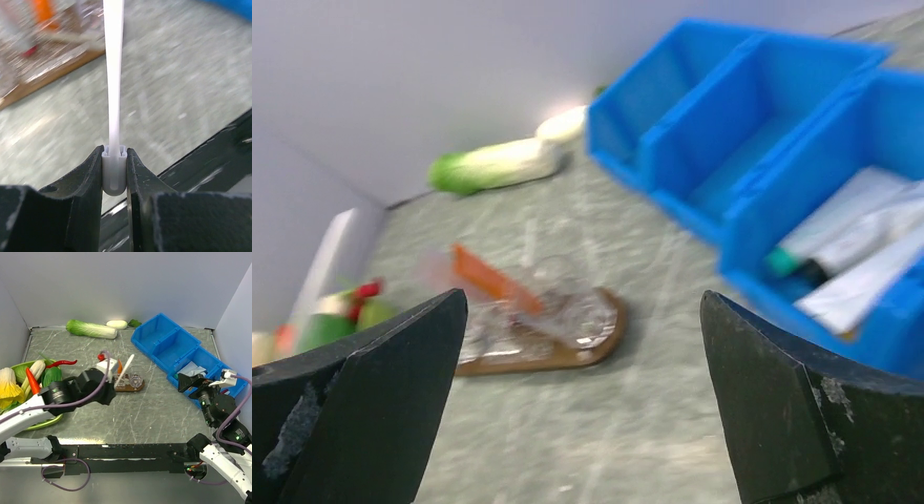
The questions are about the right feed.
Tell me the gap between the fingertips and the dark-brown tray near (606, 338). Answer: About 33.3 cm
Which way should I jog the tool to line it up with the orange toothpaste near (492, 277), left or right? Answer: Left
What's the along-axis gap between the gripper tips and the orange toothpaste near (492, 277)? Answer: About 19.2 cm
